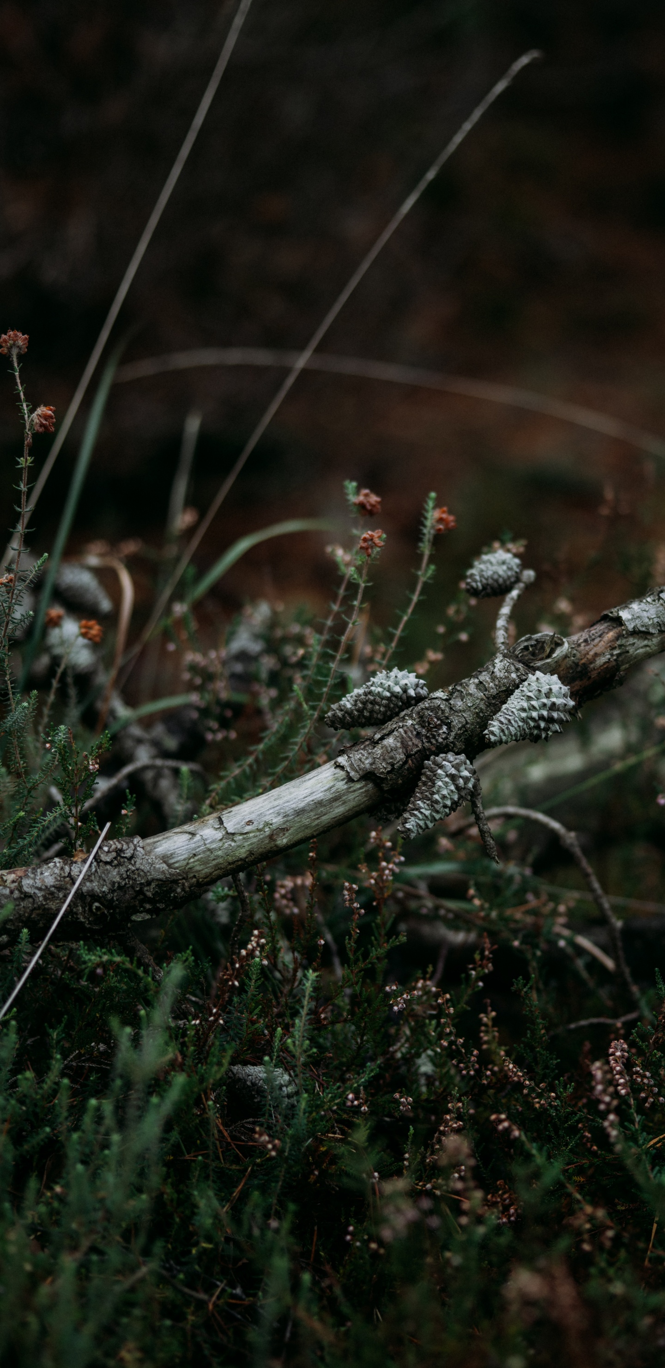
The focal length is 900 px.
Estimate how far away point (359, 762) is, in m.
0.365
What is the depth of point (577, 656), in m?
0.390
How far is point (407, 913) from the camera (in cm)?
50.6
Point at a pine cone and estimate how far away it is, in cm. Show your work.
Pixel: (378, 699)
Opposite edges: (326, 721), (423, 680)
Size in the image = sqrt((423 - 326)^2 + (721 - 680)^2) = 105 px
Real size: about 4.5 cm
Depth = focal length * real size / size in the image = 900 * 4.5 / 105 = 38.6 cm
